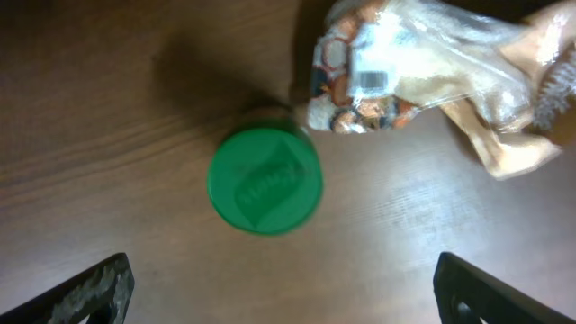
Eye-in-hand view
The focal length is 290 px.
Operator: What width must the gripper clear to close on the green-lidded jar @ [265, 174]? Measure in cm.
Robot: About 6.6 centimeters, judging by the image.
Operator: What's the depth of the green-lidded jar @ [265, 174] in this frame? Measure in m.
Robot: Estimated at 0.162 meters.
